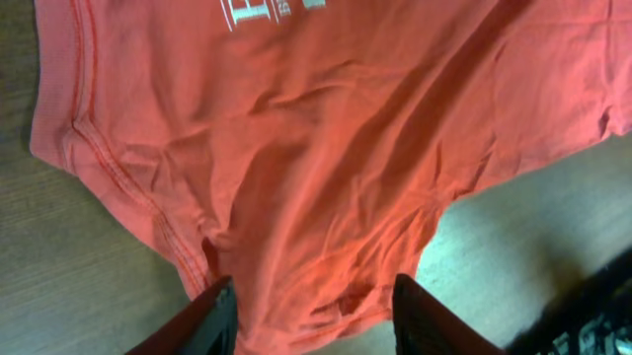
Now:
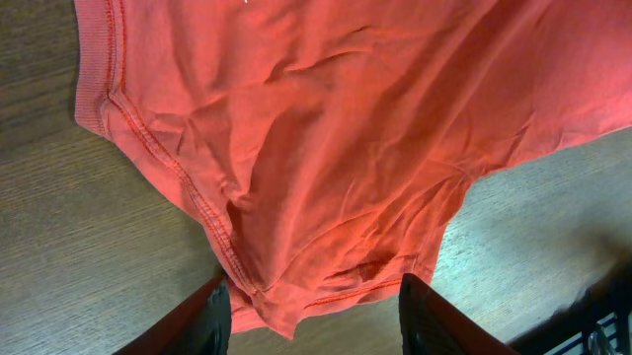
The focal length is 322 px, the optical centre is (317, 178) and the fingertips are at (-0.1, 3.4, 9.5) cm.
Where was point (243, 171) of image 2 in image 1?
[223, 207]
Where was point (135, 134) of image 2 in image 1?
[103, 167]
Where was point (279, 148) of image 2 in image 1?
[262, 183]
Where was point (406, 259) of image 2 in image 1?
[384, 289]
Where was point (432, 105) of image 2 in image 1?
[411, 138]
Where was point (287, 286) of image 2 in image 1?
[269, 331]
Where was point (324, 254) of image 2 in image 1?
[305, 293]
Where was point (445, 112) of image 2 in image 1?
[424, 146]
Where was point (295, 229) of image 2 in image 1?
[278, 268]
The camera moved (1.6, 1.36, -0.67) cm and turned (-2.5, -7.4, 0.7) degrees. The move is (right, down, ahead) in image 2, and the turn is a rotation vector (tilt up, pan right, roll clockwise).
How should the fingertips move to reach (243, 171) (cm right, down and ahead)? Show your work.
In image 1: (223, 207)
Lens distortion: small
With the camera's turn undone = (223, 207) rotated by (2.5, 7.4, -0.7) degrees = (267, 193)
Parallax in x = 267 - 243 = 24 px
Pixels from centre = 267 - 317 = -50 px
Depth = (focal length * move right - pixels from centre * move ahead) / parallax = (322 * 1.6 - (-50) * (-0.67)) / 24 = (515.2 - 33.5) / 24 = 481.7 / 24 = 20.1 cm
Right of the camera = (x - centre x) * depth / focal length = (243 - 317) * 20.1 / 322 = -4.6 cm
Down from the camera = (y - centre y) * depth / focal length = (171 - 178) * 20.1 / 322 = -0.4 cm
From the fingertips = (right, down, depth) - fingertips = (-4.6, -0.4, 20.1) - (-0.1, 3.4, 9.5) = (-4.5, -3.8, 10.6) cm
Would the fingertips close on that exact spot? no
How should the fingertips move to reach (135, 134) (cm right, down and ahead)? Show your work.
In image 1: (103, 167)
Lens distortion: small
With the camera's turn undone = (103, 167) rotated by (2.5, 7.4, -0.7) degrees = (158, 156)
Parallax in x = 158 - 135 = 23 px
Pixels from centre = 158 - 317 = -159 px
Depth = (focal length * move right - pixels from centre * move ahead) / parallax = (322 * 1.6 - (-159) * (-0.67)) / 23 = (515.2 - 106.53) / 23 = 408.67 / 23 = 17.8 cm
Right of the camera = (x - centre x) * depth / focal length = (135 - 317) * 17.8 / 322 = -10.1 cm
Down from the camera = (y - centre y) * depth / focal length = (134 - 178) * 17.8 / 322 = -2.4 cm
From the fingertips = (right, down, depth) - fingertips = (-10.1, -2.4, 17.8) - (-0.1, 3.4, 9.5) = (-10.0, -5.8, 8.3) cm
Would the fingertips close on that exact spot? no
